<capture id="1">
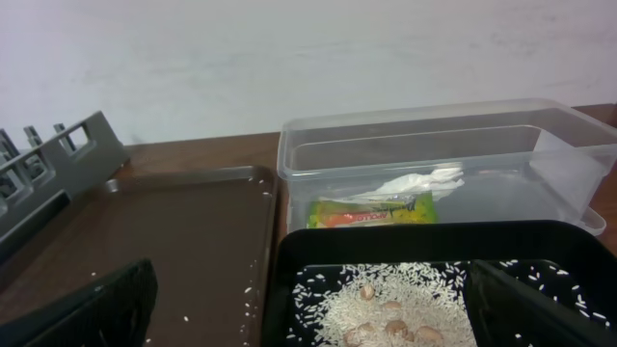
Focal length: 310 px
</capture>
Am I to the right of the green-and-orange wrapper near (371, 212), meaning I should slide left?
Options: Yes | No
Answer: No
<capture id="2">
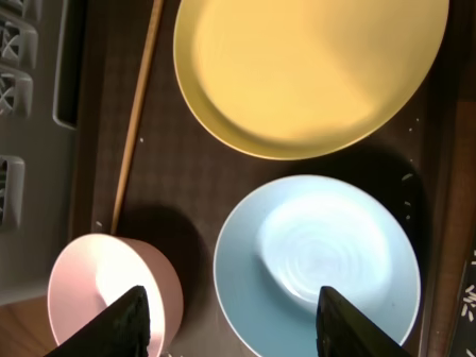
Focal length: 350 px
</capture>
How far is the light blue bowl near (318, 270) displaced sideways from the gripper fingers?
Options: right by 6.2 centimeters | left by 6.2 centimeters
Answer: right by 6.2 centimeters
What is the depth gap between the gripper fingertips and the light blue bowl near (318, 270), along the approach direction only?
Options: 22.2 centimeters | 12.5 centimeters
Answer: 12.5 centimeters
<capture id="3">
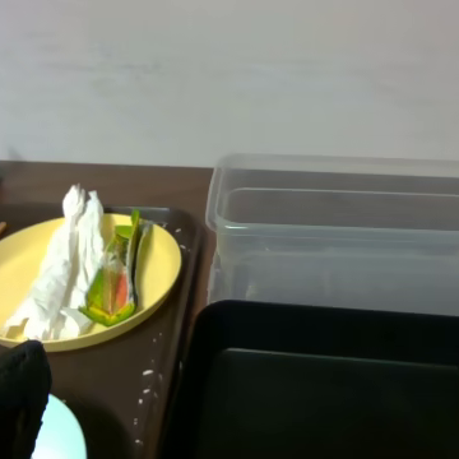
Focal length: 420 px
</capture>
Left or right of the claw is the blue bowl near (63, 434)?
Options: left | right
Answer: left
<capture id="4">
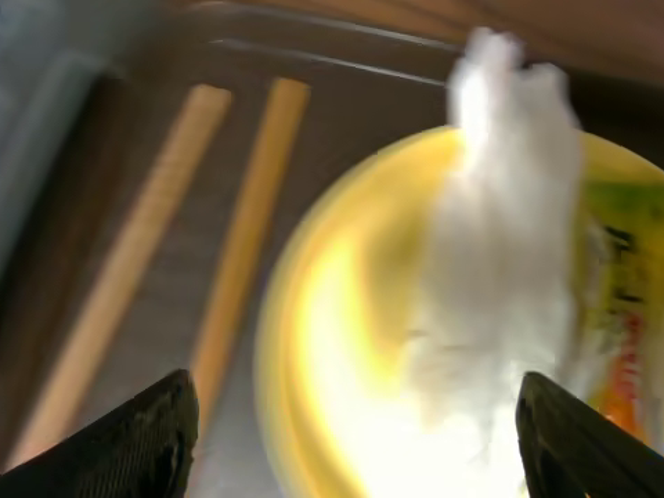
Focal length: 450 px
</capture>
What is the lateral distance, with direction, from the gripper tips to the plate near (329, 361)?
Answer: left by 0.9 centimeters
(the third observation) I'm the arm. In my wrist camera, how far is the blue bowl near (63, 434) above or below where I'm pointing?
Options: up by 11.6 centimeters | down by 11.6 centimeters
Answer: down by 11.6 centimeters
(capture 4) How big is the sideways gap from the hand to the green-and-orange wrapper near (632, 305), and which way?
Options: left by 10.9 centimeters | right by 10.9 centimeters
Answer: right by 10.9 centimeters
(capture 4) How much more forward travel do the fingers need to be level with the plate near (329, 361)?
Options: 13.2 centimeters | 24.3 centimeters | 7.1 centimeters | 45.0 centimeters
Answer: 7.1 centimeters
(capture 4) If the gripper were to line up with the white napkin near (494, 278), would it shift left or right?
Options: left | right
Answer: right
